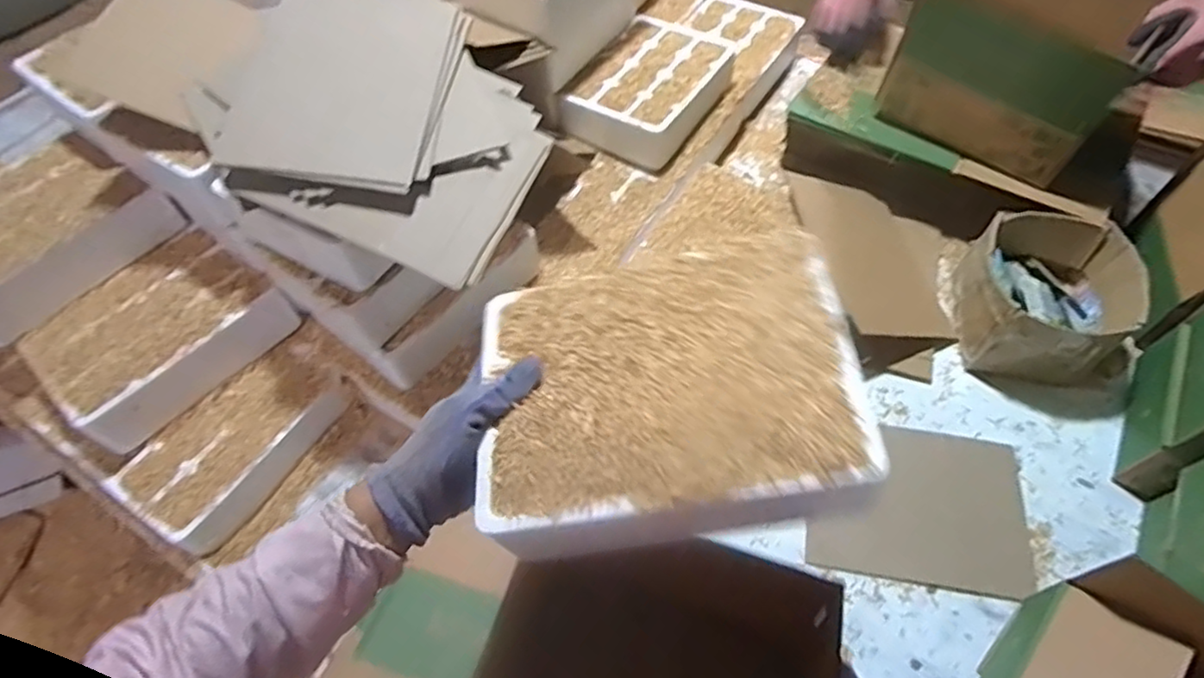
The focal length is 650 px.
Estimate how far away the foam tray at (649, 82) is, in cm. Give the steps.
Endpoints: (695, 30), (599, 149)
Physical size ≈ 24.0 cm
Apparent size = √((695 - 599)² + (149 - 30)²) = 153 px
Distance = focal length · physical size / apparent size = 650 · 24.0 / 153 = 102.0 cm
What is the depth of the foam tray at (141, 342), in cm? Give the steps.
Endpoints: (67, 421), (262, 276)
Physical size ≈ 29.5 cm
Apparent size = √((262 - 67)² + (421 - 276)²) = 243 px
Distance = focal length · physical size / apparent size = 650 · 29.5 / 243 = 78.9 cm
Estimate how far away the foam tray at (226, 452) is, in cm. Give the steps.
Endpoints: (125, 505), (318, 327)
Physical size ≈ 31.7 cm
Apparent size = √((318 - 125)² + (505 - 327)²) = 263 px
Distance = focal length · physical size / apparent size = 650 · 31.7 / 263 = 78.3 cm
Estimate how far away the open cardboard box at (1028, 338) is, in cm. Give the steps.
Endpoints: (952, 294), (1149, 294)
Physical size ≈ 25.5 cm
Apparent size = 1149 - 952 = 197 px
Distance = focal length · physical size / apparent size = 650 · 25.5 / 197 = 84.1 cm
